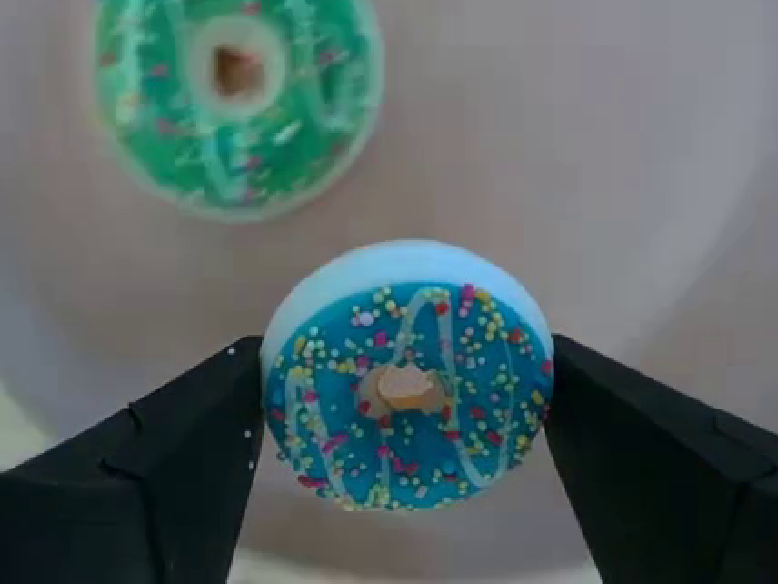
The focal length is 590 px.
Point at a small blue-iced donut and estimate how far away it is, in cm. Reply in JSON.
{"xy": [408, 350], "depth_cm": 8.7}
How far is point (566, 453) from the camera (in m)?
0.09
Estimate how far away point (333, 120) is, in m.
0.10
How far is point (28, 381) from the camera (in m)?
0.12
